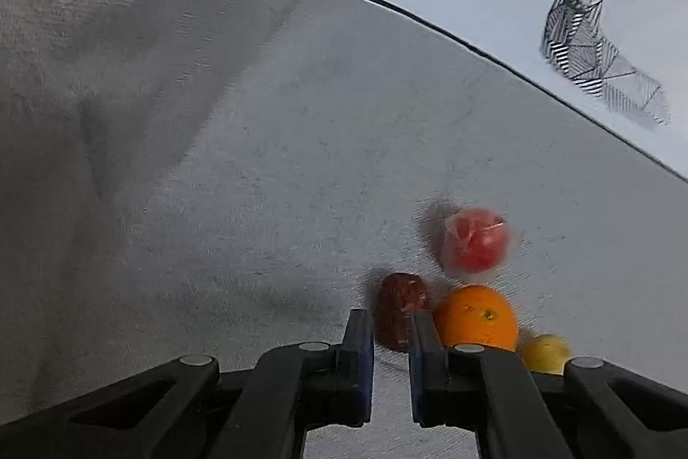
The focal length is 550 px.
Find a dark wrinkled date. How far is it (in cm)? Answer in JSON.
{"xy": [403, 294], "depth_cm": 21.5}
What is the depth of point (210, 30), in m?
0.19
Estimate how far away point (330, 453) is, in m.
0.19
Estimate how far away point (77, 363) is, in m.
0.16
